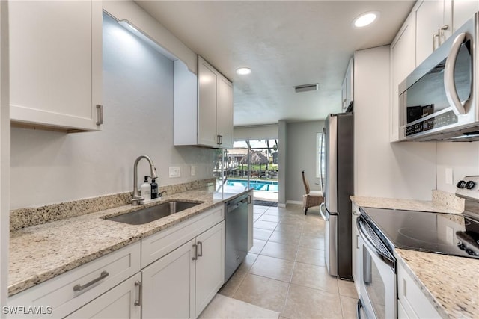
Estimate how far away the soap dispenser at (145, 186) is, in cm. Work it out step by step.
Opposite edges: (145, 175), (145, 200)
Physical size ~ 21.5 cm
Size in the image = 200 - 175 = 25 px
Focal length ~ 200 px
Distance = focal length * physical size / size in the image = 200 * 21.5 / 25 = 172.0 cm
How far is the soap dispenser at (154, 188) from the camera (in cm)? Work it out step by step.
Opposite edges: (153, 178), (154, 198)
Physical size ~ 18.5 cm
Size in the image = sqrt((154 - 153)**2 + (198 - 178)**2) = 20 px
Distance = focal length * physical size / size in the image = 200 * 18.5 / 20 = 185.0 cm
